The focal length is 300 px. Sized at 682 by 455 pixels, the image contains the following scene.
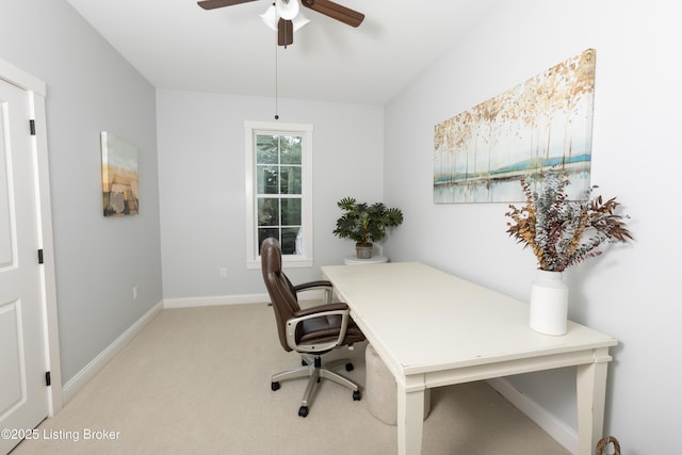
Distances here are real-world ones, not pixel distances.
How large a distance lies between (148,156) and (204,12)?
5.87 ft

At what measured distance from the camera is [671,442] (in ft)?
3.76

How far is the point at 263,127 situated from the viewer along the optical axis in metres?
3.76

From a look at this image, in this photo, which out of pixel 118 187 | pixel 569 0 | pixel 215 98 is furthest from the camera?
pixel 215 98

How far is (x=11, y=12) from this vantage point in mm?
1565

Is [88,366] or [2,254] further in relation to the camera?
[88,366]

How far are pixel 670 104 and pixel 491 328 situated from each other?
1080 mm

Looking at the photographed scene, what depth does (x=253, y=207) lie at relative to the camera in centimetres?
380

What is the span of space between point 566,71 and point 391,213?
2.16 metres

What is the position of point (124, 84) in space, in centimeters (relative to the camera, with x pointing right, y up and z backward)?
(-199, 131, -276)

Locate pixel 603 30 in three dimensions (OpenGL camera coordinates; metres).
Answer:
(1.18, 0.88, -1.35)

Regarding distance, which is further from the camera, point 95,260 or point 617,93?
point 95,260

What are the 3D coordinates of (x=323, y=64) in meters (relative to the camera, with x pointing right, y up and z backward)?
(-0.17, 1.56, -2.87)

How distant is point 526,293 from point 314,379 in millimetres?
1413

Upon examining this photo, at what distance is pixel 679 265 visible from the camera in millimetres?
1095

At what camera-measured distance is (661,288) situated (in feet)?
3.77

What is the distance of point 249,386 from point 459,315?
1521 mm

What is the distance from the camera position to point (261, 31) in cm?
235

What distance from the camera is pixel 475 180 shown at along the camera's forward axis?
7.14ft

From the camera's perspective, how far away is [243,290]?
3.86m

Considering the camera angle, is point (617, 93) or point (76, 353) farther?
point (76, 353)

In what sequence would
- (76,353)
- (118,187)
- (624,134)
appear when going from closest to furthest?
(624,134) < (76,353) < (118,187)

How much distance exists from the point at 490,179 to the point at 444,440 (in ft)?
5.20
